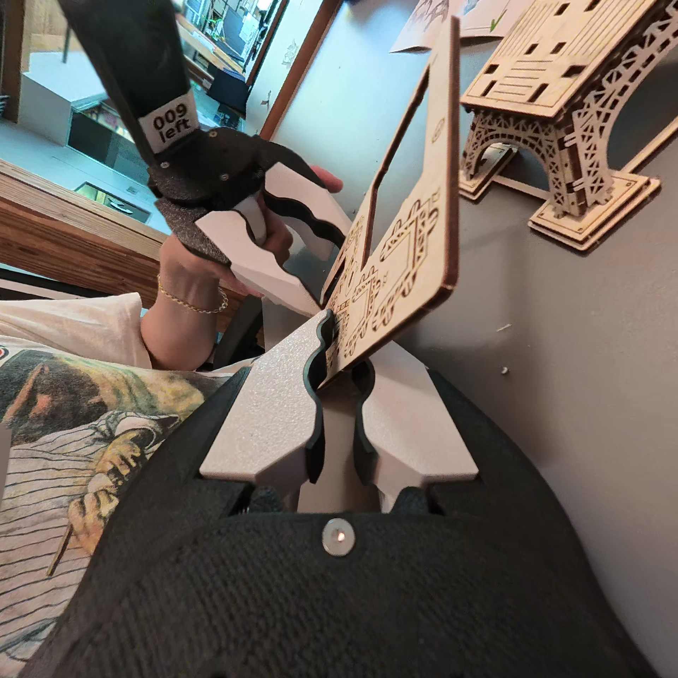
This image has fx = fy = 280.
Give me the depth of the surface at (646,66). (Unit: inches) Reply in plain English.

From where the picture was taken, the surface at (646,66) is about 3.1 inches away.

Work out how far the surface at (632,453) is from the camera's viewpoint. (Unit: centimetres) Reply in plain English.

Relative to the camera, the surface at (632,453) sits at a depth of 7.5 centimetres.

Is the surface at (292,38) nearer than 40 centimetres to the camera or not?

no

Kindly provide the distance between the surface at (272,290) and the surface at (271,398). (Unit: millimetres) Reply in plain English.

The 3D distance between the surface at (272,290) and the surface at (271,398) comes to 99 millimetres.

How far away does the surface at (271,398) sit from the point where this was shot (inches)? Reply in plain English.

Looking through the camera, the surface at (271,398) is about 3.2 inches away.

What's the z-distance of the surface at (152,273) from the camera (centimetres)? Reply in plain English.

The distance from the camera to the surface at (152,273) is 77.4 centimetres.

